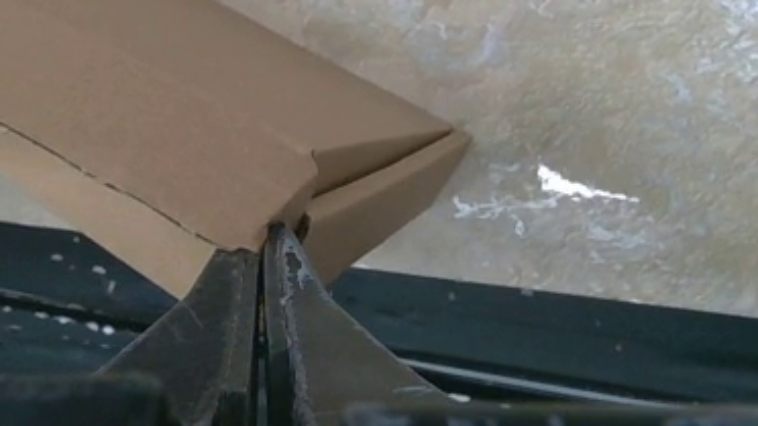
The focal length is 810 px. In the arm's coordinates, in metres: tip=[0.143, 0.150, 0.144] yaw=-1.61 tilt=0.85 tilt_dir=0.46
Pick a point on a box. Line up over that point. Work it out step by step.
Box: at (155, 117)
Spot straight below the gripper: (353, 201)
Gap right in the picture ≈ -0.034 m
Gap up in the picture ≈ 0.022 m
Picture right, in the arm's axes = (cos(yaw), sin(yaw)) = (cos(-1.61), sin(-1.61)) = (-0.039, -0.999)
Picture up, in the arm's axes = (-sin(yaw), cos(yaw)) = (0.999, -0.039)
Move = gap right * picture right + gap up * picture up = -0.034 * (-0.039, -0.999) + 0.022 * (0.999, -0.039) = (0.023, 0.033) m
Goal = tip + move = (0.143, 0.150) + (0.023, 0.033) = (0.166, 0.183) m
Length of the move = sqrt(0.023^2 + 0.033^2) = 0.040 m
Already lined up (within 0.02 m)? 0.040 >= 0.02, so no
